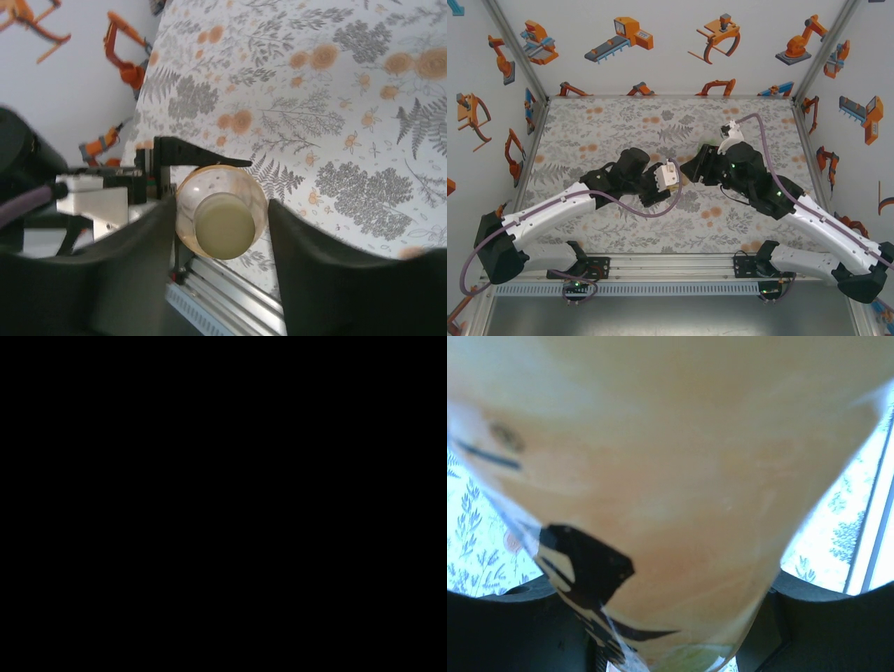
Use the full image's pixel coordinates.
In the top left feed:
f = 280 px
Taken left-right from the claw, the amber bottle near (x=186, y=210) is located 21 mm to the left.
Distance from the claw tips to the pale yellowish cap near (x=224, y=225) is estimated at 20 mm.
